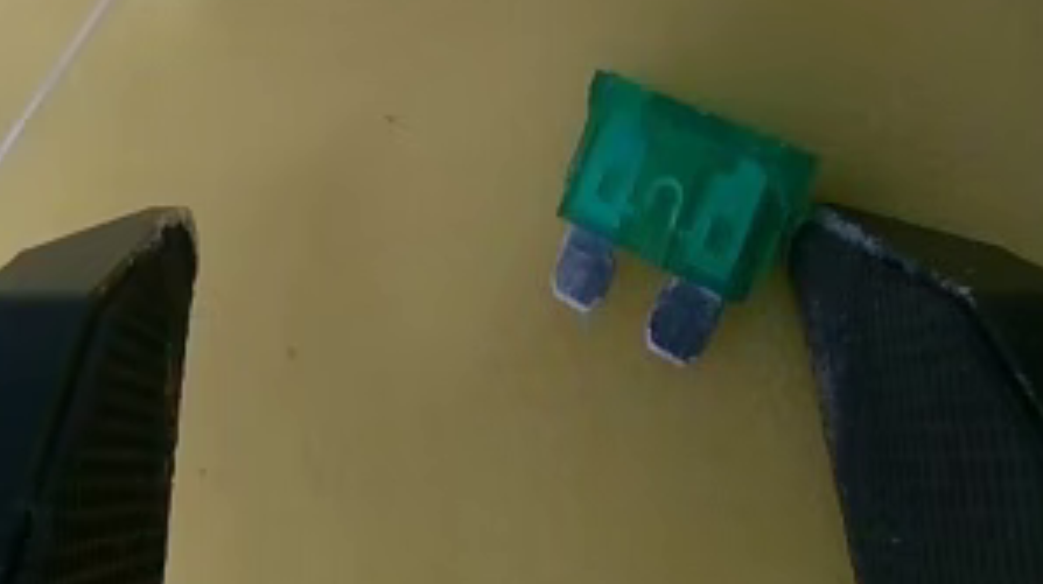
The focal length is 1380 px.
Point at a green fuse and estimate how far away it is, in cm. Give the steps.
Pixel: (684, 190)
Edge pixels: (565, 187), (767, 266)
Apparent span = sqrt((767 - 565)^2 + (266 - 187)^2) = 217 px
Real span ≈ 1.6 cm
Distance = focal length * real span / apparent span = 1380 * 1.6 / 217 = 10.2 cm
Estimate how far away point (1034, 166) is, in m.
0.089
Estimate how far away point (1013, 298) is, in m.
0.072
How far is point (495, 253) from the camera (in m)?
0.113
